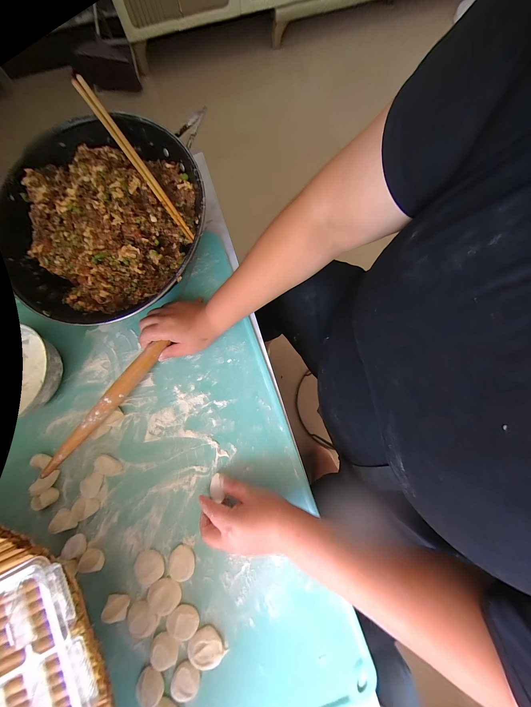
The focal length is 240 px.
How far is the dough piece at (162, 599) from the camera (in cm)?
31.8
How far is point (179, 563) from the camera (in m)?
0.323
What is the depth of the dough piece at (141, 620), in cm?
31.5
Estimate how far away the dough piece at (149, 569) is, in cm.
32.7
